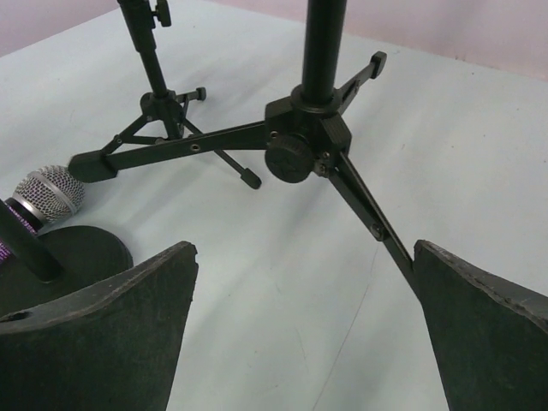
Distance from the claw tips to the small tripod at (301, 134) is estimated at 5.2 cm.
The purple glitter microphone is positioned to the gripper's left.
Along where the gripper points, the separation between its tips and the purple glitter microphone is 12.3 cm.
